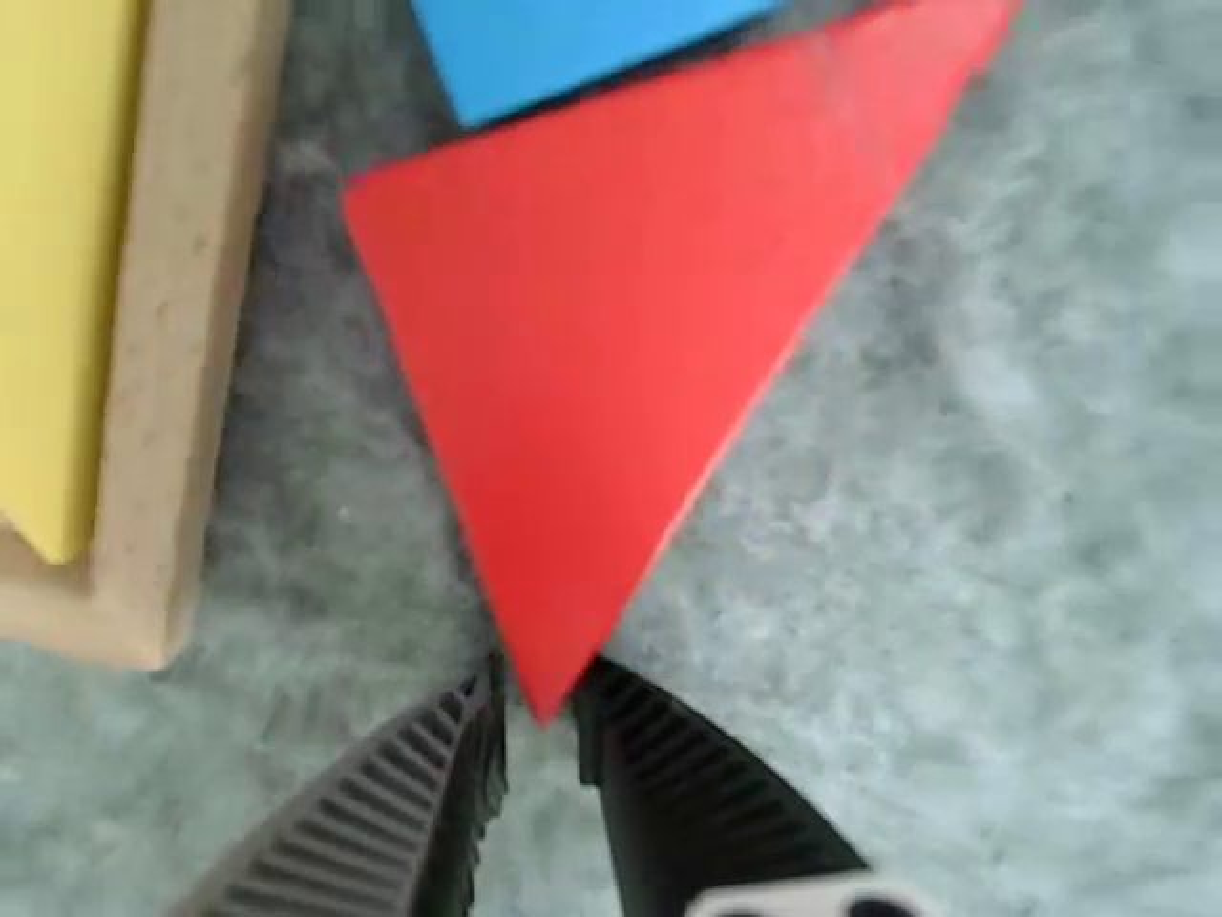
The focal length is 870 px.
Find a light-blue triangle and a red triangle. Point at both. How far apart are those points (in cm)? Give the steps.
Light-blue triangle: at (571, 39), depth ≈ 7.7 cm
Red triangle: at (629, 323), depth ≈ 8.5 cm
Offset in the image plane ≈ 2.5 cm
Depth offset = 8.5 − 7.7 = 0.8 cm
Total distance = √(offset in the image plane² + depth offset²) = √(2.5² + 0.8²) = 2.6 cm
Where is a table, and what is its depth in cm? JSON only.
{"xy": [991, 572], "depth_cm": 10.9}
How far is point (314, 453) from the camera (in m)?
0.10
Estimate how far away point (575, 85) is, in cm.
8.0
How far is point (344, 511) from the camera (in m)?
0.11
